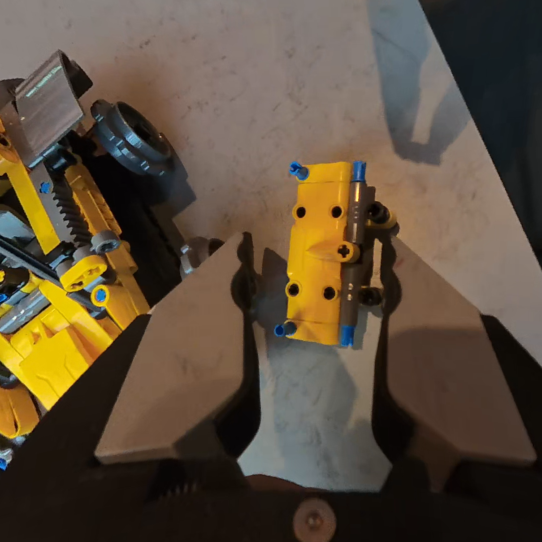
the yellow brick block @ (319, 255) range from camera: 0.14 meters
camera-to-yellow-and-black model vehicle @ (28, 236) distance: 0.16 meters
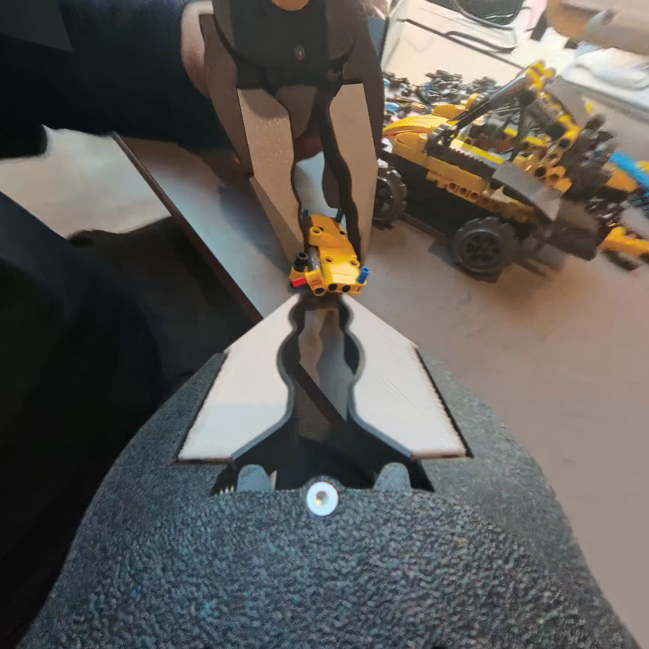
the bare table @ (491, 368) range from camera: 0.16 meters
camera-to-surface at (387, 254) distance: 0.20 meters
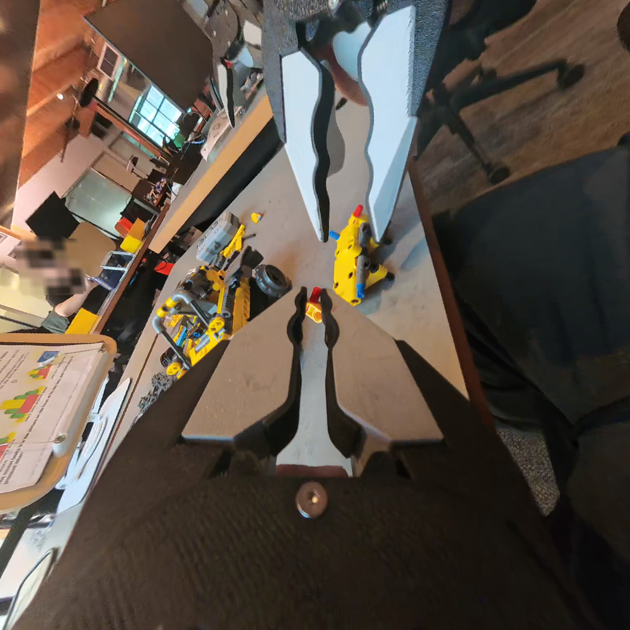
the grey motor block @ (218, 238) range from camera: 0.48 meters
camera-to-surface at (279, 412) distance: 0.07 meters
